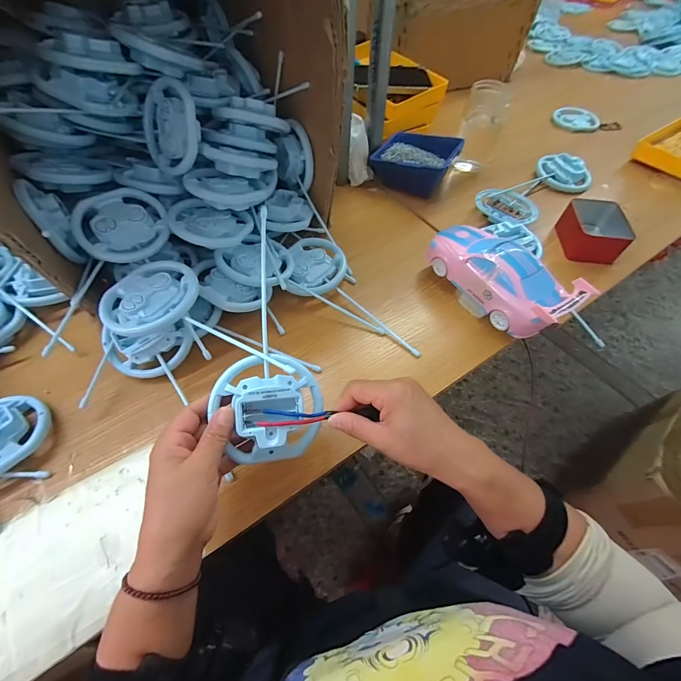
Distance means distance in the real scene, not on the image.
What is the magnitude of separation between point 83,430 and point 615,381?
4.847 feet

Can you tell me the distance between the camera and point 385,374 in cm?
42.1

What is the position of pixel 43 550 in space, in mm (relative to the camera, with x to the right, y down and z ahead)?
(-278, 197, 312)

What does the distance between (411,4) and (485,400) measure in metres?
1.089

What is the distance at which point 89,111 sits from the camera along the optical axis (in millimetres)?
396

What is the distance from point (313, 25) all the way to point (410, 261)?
311mm

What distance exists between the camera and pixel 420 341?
0.452 metres

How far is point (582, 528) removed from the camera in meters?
0.272

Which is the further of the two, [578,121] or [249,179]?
[578,121]

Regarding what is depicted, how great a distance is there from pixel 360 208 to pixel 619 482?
2.693ft

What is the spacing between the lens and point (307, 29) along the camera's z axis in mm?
387

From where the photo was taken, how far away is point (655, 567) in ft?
2.443

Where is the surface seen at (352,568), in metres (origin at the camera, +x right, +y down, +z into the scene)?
(0.035, 0.636, 0.931)

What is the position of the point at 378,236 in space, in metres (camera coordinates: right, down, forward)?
(0.067, -0.183, 0.587)

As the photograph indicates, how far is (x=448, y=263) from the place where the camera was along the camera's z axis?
456mm

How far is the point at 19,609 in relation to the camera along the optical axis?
0.290 metres

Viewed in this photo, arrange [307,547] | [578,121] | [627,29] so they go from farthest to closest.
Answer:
[627,29], [307,547], [578,121]

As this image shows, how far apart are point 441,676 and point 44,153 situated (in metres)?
0.675

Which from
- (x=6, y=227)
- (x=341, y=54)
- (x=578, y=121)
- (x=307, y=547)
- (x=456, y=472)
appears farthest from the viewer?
(x=307, y=547)

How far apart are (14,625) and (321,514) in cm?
80.3

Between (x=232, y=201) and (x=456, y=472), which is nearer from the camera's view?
(x=456, y=472)

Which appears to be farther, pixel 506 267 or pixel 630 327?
pixel 630 327

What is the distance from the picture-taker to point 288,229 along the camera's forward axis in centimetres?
50.4
